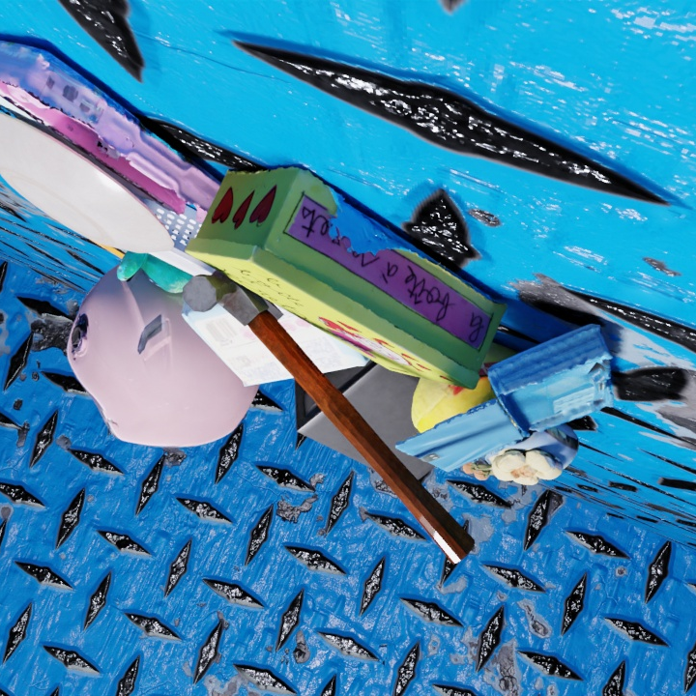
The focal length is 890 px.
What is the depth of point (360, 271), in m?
0.635
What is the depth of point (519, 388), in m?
0.729
